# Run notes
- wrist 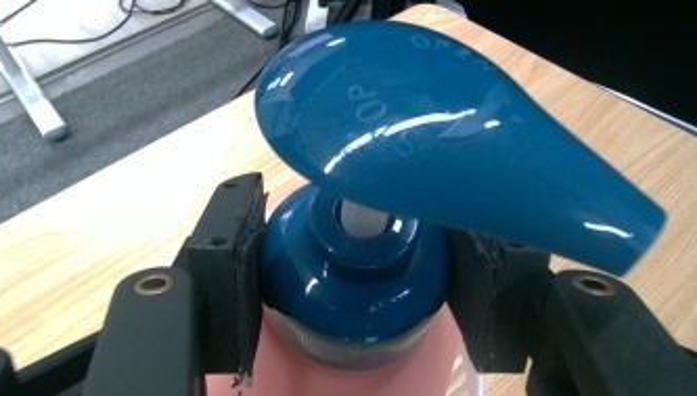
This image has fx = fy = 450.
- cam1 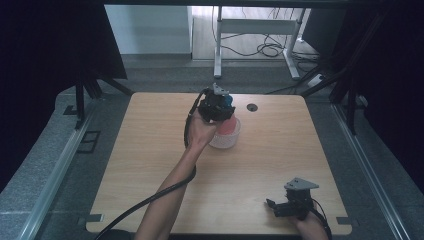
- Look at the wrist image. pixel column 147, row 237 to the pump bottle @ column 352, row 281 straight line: 27.8 centimeters
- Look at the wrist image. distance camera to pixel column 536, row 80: 44.2 centimeters
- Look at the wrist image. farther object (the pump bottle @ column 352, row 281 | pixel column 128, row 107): pixel column 128, row 107
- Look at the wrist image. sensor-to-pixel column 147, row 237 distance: 31.7 centimeters
